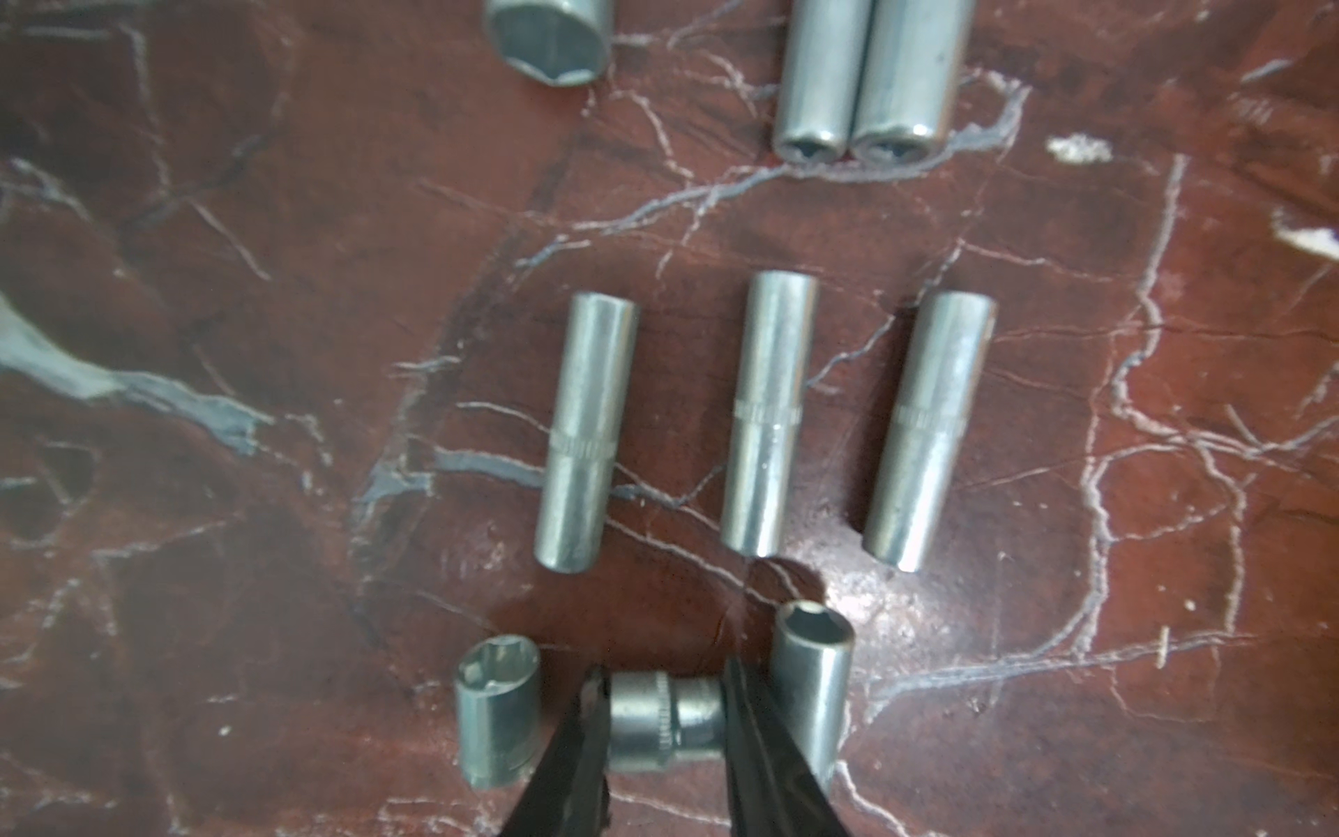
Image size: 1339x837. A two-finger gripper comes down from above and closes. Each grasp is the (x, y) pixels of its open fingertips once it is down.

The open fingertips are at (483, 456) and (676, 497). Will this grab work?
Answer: Yes

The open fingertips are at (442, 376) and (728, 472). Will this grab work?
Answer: No

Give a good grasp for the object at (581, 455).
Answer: [[495, 408], [681, 446]]

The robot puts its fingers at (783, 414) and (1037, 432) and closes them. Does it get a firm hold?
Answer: No

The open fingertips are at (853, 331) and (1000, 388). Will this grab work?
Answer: Yes

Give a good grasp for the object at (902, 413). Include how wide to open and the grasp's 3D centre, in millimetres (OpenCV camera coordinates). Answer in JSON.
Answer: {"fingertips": [[891, 578], [948, 254]], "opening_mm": 59, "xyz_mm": [47, 2, 88]}

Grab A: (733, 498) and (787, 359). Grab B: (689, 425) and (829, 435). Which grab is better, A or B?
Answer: B

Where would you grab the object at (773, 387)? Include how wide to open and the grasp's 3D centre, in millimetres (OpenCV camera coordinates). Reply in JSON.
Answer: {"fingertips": [[748, 222], [754, 575]], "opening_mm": 62, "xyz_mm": [15, -1, 87]}

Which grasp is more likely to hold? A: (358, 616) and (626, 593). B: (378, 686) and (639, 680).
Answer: B

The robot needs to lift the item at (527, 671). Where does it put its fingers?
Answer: [[417, 694], [601, 692]]

